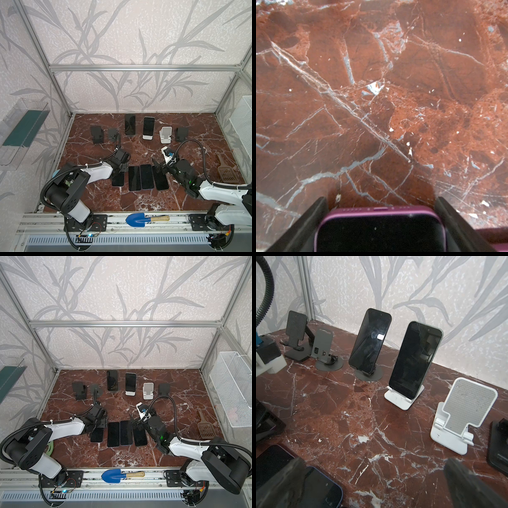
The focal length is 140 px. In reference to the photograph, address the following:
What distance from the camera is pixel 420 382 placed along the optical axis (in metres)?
0.305

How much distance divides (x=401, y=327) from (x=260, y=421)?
20.01 inches

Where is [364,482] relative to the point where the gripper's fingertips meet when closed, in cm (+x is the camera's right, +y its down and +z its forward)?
(-2.2, 9.2, 11.9)

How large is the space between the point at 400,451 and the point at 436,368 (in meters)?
0.319

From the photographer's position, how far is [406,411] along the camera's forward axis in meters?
0.330

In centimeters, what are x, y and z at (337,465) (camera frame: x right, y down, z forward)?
(-7.3, 12.6, 22.4)

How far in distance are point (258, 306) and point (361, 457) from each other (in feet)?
2.223

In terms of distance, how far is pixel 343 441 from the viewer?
0.255m

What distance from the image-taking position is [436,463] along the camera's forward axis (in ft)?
0.828

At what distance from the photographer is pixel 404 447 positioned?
26.4 centimetres

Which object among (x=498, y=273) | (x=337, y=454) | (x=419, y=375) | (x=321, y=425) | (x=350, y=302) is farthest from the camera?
(x=350, y=302)

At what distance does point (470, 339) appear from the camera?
18.59 inches

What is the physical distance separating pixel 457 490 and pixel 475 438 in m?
0.270

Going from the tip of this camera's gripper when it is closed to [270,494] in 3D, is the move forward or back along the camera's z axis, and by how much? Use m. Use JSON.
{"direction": "back", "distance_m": 0.032}

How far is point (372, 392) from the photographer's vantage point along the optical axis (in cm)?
36.2

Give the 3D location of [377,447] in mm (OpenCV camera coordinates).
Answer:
(-9, 111, 257)

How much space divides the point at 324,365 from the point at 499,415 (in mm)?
481

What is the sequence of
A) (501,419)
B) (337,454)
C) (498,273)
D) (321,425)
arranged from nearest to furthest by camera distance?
(337,454)
(321,425)
(501,419)
(498,273)

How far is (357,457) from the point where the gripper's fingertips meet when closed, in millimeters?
163

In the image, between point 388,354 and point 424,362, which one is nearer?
point 424,362

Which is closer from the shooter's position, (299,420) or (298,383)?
(299,420)

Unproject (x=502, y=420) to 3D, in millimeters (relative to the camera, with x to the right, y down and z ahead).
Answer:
(260, 78, 324)

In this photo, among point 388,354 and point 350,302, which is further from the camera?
point 350,302

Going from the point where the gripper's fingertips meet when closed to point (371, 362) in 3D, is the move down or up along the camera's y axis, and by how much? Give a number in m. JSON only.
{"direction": "up", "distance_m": 0.097}

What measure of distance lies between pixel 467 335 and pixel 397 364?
298 millimetres

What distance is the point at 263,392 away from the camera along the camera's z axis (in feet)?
1.023

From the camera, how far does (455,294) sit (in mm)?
438
